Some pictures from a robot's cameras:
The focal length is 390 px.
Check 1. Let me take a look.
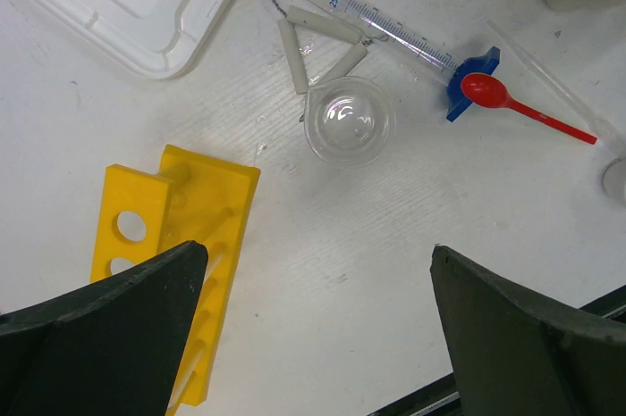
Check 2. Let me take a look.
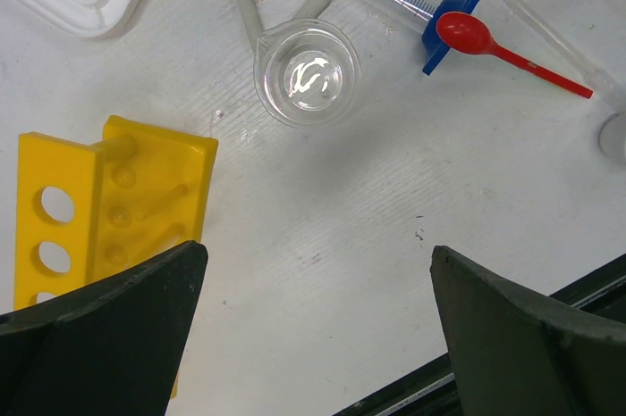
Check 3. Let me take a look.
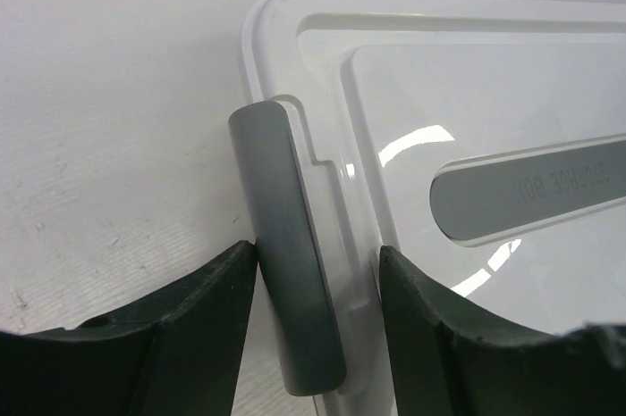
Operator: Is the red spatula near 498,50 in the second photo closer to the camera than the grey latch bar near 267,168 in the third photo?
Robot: No.
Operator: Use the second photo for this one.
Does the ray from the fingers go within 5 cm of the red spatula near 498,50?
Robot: No.
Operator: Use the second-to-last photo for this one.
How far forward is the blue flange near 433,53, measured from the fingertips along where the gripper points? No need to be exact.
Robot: 14 cm.
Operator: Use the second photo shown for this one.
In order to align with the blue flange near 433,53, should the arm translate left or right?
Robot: Right.
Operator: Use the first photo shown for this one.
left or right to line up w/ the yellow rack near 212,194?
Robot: Left.
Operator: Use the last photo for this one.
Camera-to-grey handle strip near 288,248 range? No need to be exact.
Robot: 13 cm.
